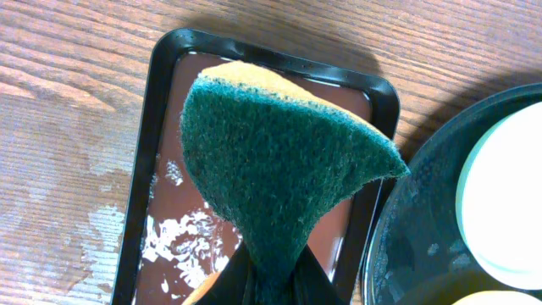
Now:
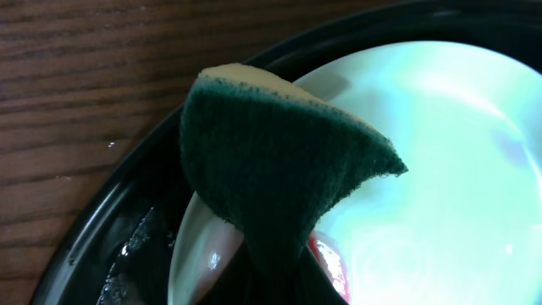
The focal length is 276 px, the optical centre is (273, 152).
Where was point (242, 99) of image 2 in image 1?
moved
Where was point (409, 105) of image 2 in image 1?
out of view
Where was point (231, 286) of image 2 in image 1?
on the gripper
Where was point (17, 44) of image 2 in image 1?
[438, 47]
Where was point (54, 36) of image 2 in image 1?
[450, 48]
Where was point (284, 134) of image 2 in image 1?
moved
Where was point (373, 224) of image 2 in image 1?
[527, 166]
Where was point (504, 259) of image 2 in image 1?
out of view
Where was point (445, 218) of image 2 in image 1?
out of view
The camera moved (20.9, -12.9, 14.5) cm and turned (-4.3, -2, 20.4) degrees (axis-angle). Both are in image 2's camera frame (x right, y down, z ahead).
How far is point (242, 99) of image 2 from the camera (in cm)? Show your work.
Match in image 1: it moved, so can't triangulate
Depth ~ 6.7 cm
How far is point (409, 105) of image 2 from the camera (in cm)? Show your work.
Match in image 1: out of view, so can't triangulate
Depth ~ 11.2 cm
